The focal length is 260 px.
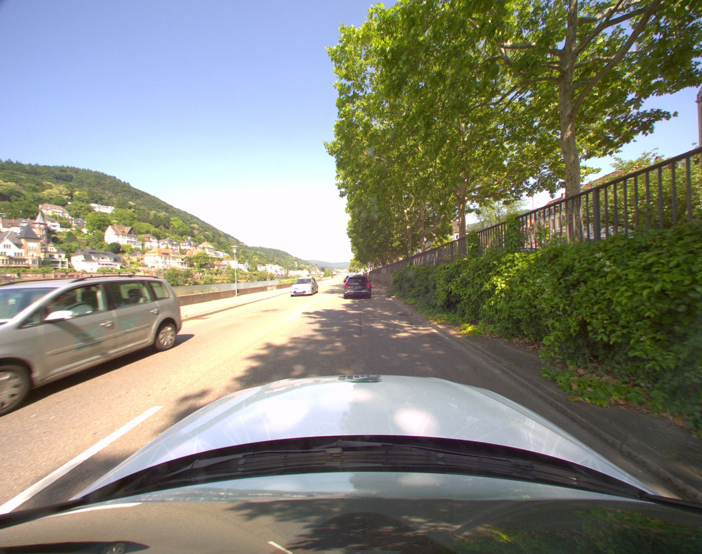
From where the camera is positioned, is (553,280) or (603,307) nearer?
(603,307)

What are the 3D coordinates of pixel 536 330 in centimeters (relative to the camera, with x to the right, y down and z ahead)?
(314, 94, 459)

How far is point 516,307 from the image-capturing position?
15.8 ft

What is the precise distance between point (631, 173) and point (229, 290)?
21496mm

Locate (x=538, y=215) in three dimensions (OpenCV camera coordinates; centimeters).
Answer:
(347, -113, 499)

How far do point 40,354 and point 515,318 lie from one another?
7531 millimetres

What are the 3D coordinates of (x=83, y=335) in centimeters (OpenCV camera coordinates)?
(-413, 89, 398)

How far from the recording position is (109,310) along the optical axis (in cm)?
444

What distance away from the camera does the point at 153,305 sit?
5.47 m

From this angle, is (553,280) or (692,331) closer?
(692,331)

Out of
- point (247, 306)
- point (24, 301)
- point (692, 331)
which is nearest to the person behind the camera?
point (692, 331)

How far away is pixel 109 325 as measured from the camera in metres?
4.40

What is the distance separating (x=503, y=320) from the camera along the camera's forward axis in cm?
531

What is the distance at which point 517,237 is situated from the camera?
19.3 ft

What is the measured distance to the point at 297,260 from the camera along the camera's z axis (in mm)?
42115

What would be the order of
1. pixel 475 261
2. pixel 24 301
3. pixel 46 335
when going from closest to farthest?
pixel 46 335
pixel 24 301
pixel 475 261

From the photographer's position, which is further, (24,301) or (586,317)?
(24,301)

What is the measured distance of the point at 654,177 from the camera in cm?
318

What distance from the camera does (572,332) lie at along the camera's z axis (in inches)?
150

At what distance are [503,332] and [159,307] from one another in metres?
7.36

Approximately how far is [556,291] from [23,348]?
7760mm

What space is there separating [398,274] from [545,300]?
1390 centimetres

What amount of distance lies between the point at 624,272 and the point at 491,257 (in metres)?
3.31
